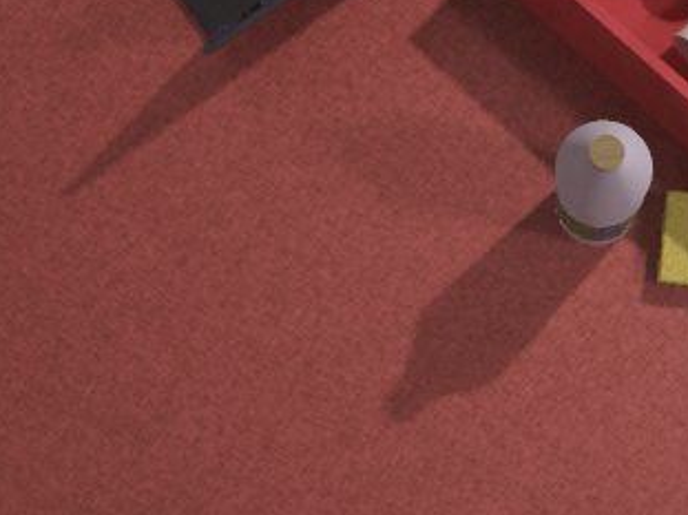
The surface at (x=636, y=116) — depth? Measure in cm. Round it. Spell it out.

One hundred thirty-one centimetres.

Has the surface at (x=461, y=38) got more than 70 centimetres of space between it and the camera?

Yep.

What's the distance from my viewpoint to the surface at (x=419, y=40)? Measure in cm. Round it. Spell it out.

One hundred thirty-six centimetres.

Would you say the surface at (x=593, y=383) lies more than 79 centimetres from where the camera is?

Yep.

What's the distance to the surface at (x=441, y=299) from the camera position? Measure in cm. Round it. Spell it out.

One hundred thirty-three centimetres.

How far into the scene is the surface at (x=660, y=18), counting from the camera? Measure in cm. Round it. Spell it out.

One hundred thirty-one centimetres.

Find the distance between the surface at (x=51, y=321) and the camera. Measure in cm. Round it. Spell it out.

One hundred forty centimetres.

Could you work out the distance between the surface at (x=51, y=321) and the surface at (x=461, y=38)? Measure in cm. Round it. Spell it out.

Fifty-three centimetres.

